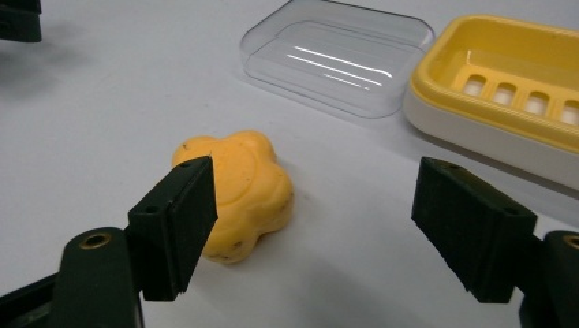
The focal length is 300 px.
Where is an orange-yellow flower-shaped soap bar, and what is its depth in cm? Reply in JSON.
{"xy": [239, 196], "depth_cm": 12.4}
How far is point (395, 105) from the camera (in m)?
0.20
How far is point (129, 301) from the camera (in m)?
0.05
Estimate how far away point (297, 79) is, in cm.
22.4
